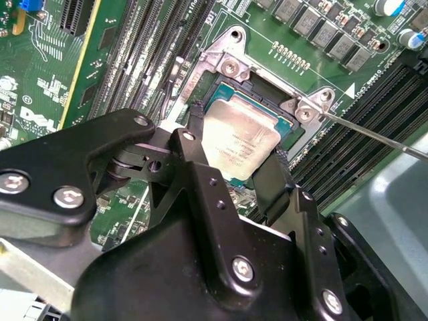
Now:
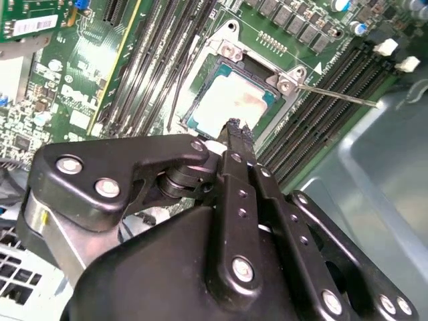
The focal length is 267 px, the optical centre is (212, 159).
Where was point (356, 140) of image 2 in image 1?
[394, 179]
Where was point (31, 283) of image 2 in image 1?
out of view
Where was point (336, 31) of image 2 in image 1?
[379, 42]
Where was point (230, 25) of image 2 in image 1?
[234, 34]
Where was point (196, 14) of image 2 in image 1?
[188, 18]
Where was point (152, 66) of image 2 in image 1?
[130, 87]
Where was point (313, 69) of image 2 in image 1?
[344, 92]
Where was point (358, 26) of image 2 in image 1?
[413, 37]
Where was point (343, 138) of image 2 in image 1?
[377, 175]
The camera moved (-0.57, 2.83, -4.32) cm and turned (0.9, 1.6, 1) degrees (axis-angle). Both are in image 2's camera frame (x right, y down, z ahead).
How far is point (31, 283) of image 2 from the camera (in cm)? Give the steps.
Match in image 1: out of view, so can't triangulate
Depth ~ 22.7 cm
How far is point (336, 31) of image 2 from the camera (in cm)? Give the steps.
Match in image 1: (379, 42)
Lens distortion: small
Corrected for the turn = (379, 42) rotated by (-0.9, -1.6, -1) degrees = (366, 46)
Shift in x = 366 - 336 = 30 px
Pixels from centre = 366 - 212 = 154 px
Depth = (focal length * move right - pixels from centre * move ahead) / shift = (267 * (-0.57) - 154 * (-4.32)) / 30 = (-152.19 - (-665.28)) / 30 = 513.09 / 30 = 17.1 cm
